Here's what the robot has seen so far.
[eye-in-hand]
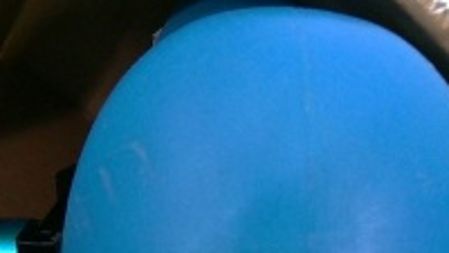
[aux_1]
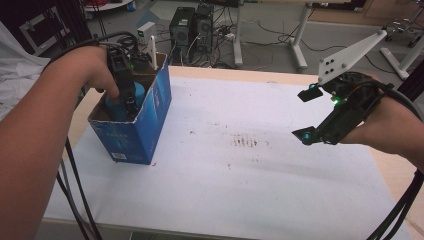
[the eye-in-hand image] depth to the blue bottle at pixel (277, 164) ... 2.6 in
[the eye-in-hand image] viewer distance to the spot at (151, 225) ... 2.6 in
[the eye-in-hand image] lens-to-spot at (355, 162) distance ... 2.6 in
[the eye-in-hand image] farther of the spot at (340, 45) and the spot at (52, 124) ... The spot at (52, 124)
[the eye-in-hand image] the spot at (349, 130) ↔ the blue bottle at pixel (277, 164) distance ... 0.4 in
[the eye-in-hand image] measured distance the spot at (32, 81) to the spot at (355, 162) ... 7.0 in
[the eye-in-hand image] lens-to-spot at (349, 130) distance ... 2.7 in
